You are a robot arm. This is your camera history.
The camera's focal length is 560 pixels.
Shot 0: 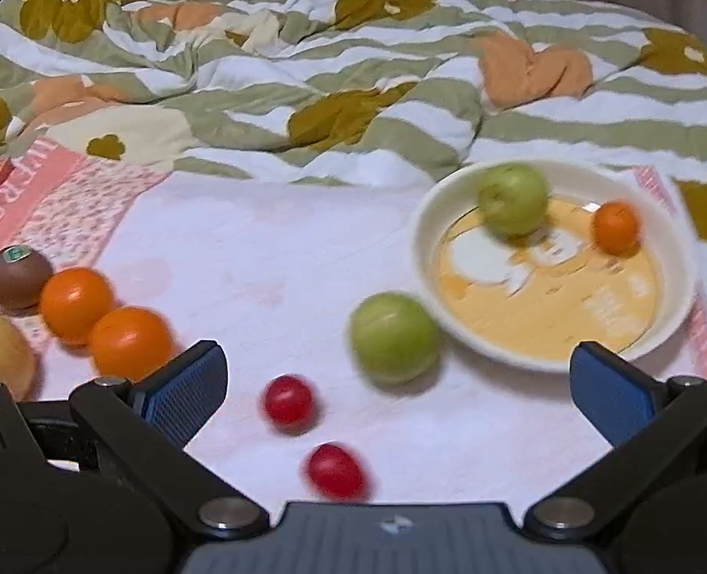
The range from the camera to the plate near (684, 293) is 32.6 cm.
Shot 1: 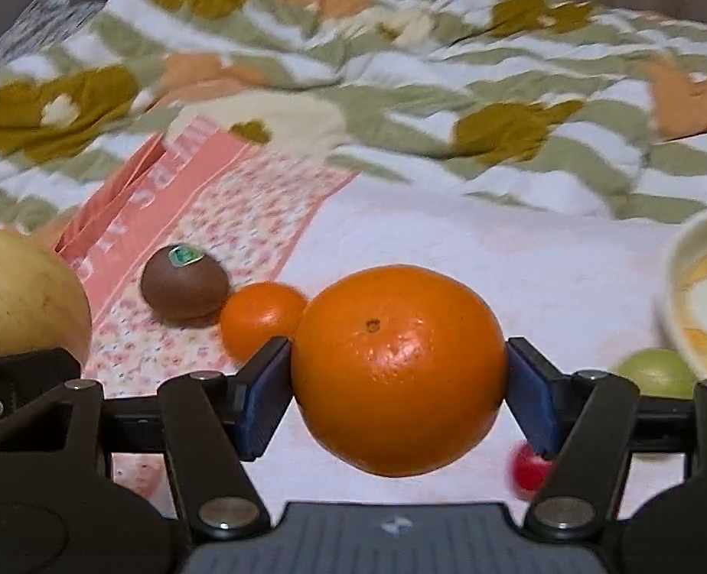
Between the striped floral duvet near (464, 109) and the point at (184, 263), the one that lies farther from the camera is the striped floral duvet near (464, 109).
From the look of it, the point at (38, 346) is 16.3 cm from the camera.
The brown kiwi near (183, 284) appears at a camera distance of 36.4 cm.
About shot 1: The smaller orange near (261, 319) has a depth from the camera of 32.7 cm.
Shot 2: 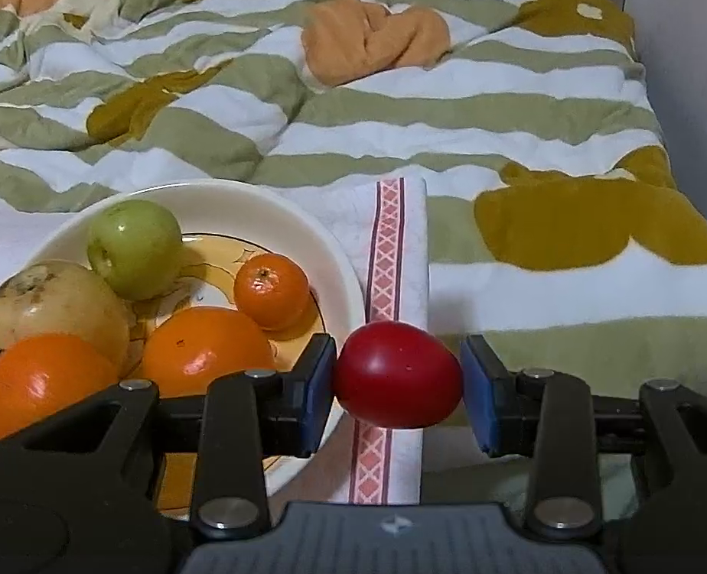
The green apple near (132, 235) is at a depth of 27.3 cm.
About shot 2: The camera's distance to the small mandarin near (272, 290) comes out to 27.0 cm.
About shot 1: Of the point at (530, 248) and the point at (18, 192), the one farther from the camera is the point at (18, 192).
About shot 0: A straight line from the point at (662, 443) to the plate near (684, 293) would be 30.6 cm long.
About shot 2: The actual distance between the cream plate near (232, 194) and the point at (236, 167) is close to 35.3 cm.
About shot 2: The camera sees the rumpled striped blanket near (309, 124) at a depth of 71.9 cm.
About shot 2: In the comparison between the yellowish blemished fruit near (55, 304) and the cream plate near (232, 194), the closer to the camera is the yellowish blemished fruit.
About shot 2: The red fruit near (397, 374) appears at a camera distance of 13.1 cm.
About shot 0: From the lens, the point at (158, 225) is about 46.6 cm away.
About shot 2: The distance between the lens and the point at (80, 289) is 24.0 cm.
